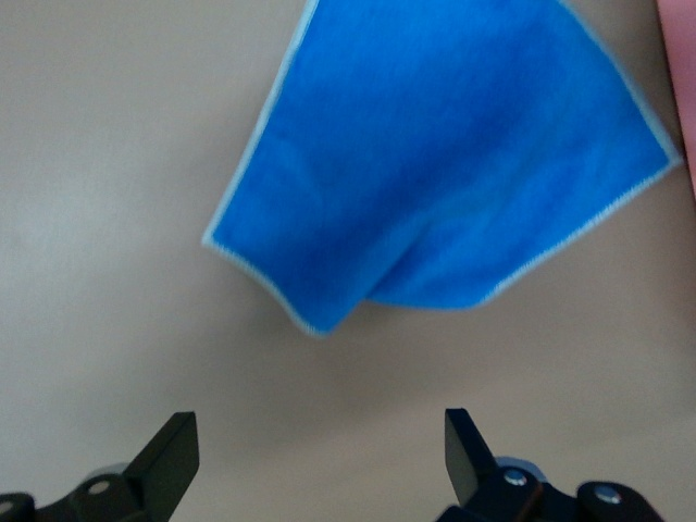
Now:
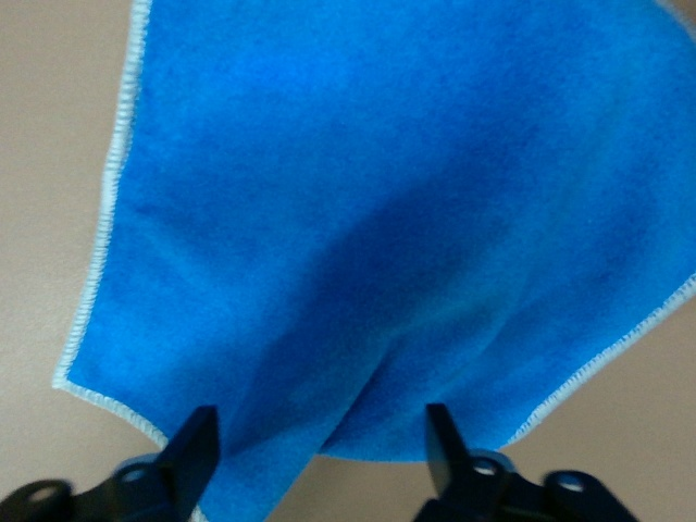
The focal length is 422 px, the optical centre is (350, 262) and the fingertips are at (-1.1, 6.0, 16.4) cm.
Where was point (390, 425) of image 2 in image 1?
[412, 283]
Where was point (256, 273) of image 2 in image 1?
[342, 181]
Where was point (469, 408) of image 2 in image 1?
[459, 278]
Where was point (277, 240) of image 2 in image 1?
[359, 162]
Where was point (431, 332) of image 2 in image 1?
[446, 224]
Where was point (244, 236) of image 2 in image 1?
[338, 157]
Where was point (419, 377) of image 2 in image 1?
[434, 254]
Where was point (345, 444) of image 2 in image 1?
[382, 292]
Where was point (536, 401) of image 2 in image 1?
[500, 278]
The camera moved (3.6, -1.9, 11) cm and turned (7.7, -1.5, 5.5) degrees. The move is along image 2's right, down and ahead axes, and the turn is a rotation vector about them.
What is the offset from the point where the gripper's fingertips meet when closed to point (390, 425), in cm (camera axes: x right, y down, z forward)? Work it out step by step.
In image 1: (412, 283)
Lens distortion: small
Without the rotation = (412, 283) rotated by (-7.7, 1.5, -5.5) degrees = (429, 334)
Disparity in y = 334 - 425 = -91 px
Pixels from centre = 334 - 262 = 72 px
Depth = (focal length * move down - pixels from centre * move ahead) / disparity = (422 * (-1.9) - 72 * 11) / (-91) = (-801.8 - 792) / (-91) = -1593.8 / (-91) = 17.5 cm
Right of the camera = (x - centre x) * depth / focal length = (390 - 350) * 17.5 / 422 = 1.7 cm
Down from the camera = (y - centre y) * depth / focal length = (425 - 262) * 17.5 / 422 = 6.8 cm
Offset = (right, down, depth) - fingertips = (1.7, 6.8, 17.5) - (-1.1, 6.0, 16.4) = (2.8, 0.8, 1.1) cm
Is that point where the fingertips would close? maybe
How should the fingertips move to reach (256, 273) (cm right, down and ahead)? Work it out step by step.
In image 1: (342, 181)
Lens distortion: small
Without the rotation = (342, 181) rotated by (-7.7, 1.5, -5.5) degrees = (348, 239)
Disparity in x = 348 - 256 = 92 px
Pixels from centre = 348 - 350 = -2 px
Depth = (focal length * move right - pixels from centre * move ahead) / disparity = (422 * 3.6 - (-2) * 11) / 92 = (1519.2 - (-22)) / 92 = 1541.2 / 92 = 16.8 cm
Right of the camera = (x - centre x) * depth / focal length = (256 - 350) * 16.8 / 422 = -3.7 cm
Down from the camera = (y - centre y) * depth / focal length = (273 - 262) * 16.8 / 422 = 0.4 cm
Offset = (right, down, depth) - fingertips = (-3.7, 0.4, 16.8) - (-1.1, 6.0, 16.4) = (-2.6, -5.6, 0.4) cm
Is that point where the fingertips would close? no
